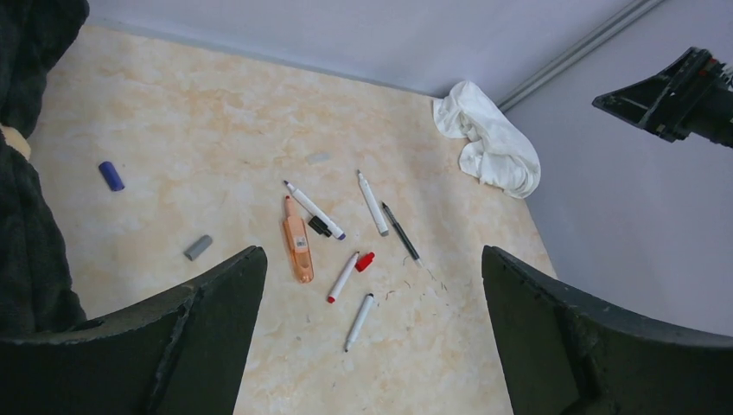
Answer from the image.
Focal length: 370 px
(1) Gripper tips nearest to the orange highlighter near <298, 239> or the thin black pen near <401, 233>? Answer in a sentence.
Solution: Measured against the orange highlighter near <298, 239> and the thin black pen near <401, 233>, the gripper tips sit closer to the orange highlighter.
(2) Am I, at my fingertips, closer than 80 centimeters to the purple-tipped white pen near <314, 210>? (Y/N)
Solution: Y
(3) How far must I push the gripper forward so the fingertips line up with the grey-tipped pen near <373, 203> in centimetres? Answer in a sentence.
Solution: The along-axis distance from the fingertips to the grey-tipped pen near <373, 203> works out to 29.4 centimeters.
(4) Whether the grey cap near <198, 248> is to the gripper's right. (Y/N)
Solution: N
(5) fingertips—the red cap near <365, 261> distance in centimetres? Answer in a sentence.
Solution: The red cap near <365, 261> is located 37.4 centimeters from the end effector's fingertips.
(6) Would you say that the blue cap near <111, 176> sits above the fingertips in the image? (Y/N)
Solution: Y.
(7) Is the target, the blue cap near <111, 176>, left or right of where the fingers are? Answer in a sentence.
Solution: Relative to my fingers, the blue cap near <111, 176> is on my left.
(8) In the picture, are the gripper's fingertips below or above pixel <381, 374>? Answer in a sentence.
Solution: The gripper's fingertips appear above pixel <381, 374> in the picture.
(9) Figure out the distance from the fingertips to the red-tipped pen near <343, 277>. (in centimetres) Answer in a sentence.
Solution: The gap from the gripper tips to the red-tipped pen near <343, 277> is around 35.5 centimeters.
